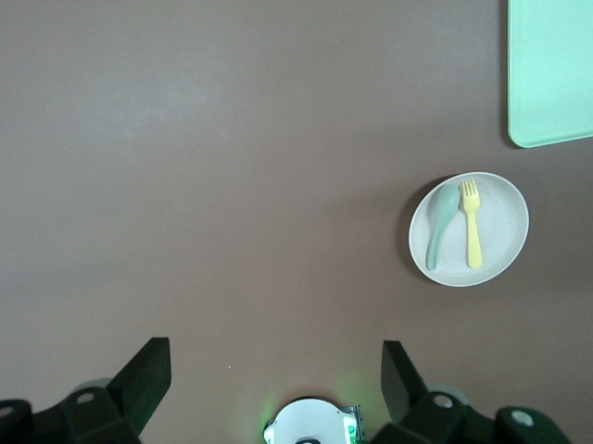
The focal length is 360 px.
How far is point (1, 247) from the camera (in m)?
0.599
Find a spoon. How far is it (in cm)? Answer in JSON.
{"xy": [447, 196], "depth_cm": 57.2}
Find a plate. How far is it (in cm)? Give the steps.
Location: (503, 213)
Edges: (412, 257), (524, 201)
Apparent span = sqrt((524 - 412)^2 + (257 - 201)^2) = 125 px
Actual span: about 20.0 cm
Depth = focal length * actual span / apparent span = 360 * 20.0 / 125 = 57.6 cm
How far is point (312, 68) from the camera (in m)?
0.528
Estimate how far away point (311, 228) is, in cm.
60.3
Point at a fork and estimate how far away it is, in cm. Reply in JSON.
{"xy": [470, 194], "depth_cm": 57.5}
